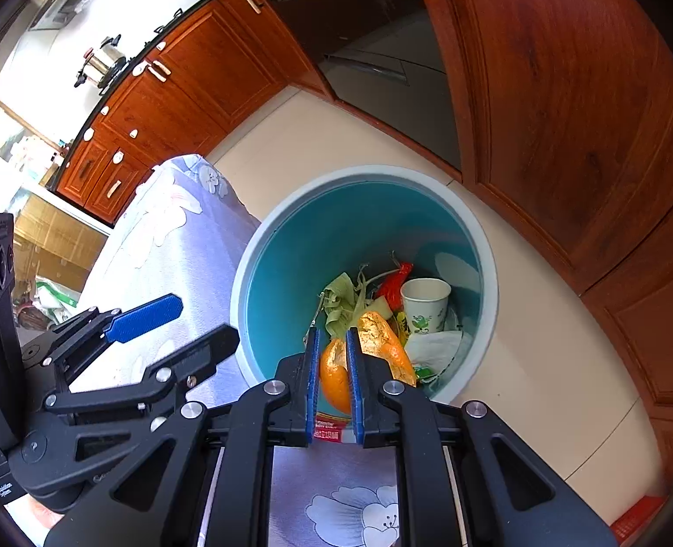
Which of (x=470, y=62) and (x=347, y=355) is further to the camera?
(x=470, y=62)

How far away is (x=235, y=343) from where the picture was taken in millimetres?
128

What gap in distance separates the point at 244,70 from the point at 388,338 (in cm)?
139.1

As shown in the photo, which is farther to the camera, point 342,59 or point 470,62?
point 342,59

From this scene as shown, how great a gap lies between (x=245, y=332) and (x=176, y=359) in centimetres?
14.7

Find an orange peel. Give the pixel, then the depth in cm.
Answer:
(334, 377), 11.6 cm

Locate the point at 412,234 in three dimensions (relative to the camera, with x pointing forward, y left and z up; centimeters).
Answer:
(30.1, -8.8, 4.5)

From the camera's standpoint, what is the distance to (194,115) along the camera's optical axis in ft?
3.327

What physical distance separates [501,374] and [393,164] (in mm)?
652

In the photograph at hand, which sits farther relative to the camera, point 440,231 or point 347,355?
point 440,231

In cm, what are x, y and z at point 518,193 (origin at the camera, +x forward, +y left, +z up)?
(39.1, -33.1, 14.4)

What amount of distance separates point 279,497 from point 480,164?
0.573 m

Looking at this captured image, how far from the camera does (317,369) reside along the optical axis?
0.311 ft

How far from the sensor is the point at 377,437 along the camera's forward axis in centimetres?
6.5

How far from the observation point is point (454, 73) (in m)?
0.288

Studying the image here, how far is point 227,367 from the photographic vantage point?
0.656 ft

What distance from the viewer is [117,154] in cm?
89.7

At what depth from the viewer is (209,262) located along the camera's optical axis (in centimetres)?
27.4
